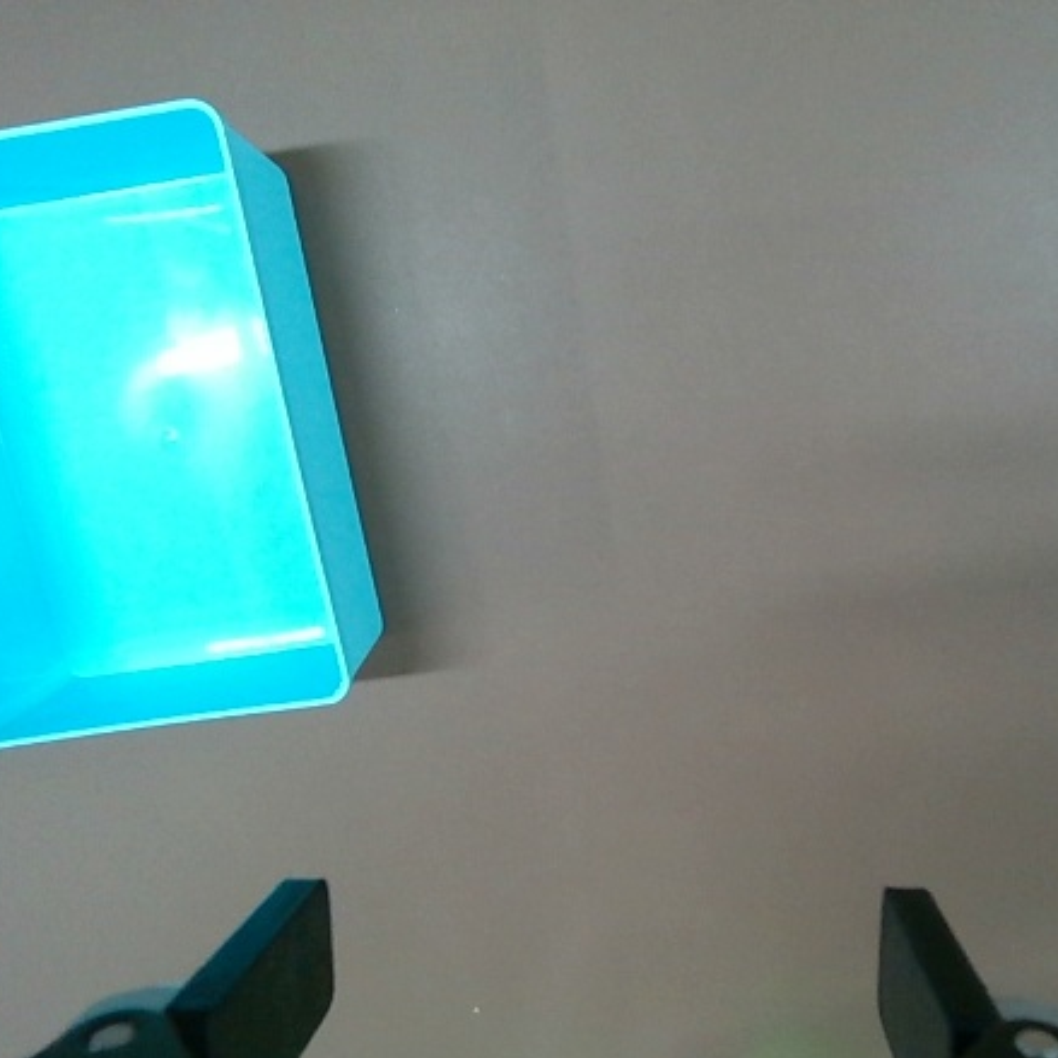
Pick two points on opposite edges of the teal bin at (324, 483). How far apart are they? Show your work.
Physical span ≈ 33.0 cm
Edge pixels: (58, 122), (157, 724)
Span in the image = √((157 - 58)² + (724 - 122)²) = 610 px
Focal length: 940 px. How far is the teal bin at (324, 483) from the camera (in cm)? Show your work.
Depth = focal length · physical span / span in the image = 940 · 33.0 / 610 = 50.9 cm
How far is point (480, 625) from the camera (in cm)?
62.5
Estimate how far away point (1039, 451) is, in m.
0.59
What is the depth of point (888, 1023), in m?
0.14
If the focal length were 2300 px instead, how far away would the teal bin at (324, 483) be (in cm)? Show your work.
Depth = focal length · physical span / span in the image = 2300 · 33.0 / 610 = 124.4 cm
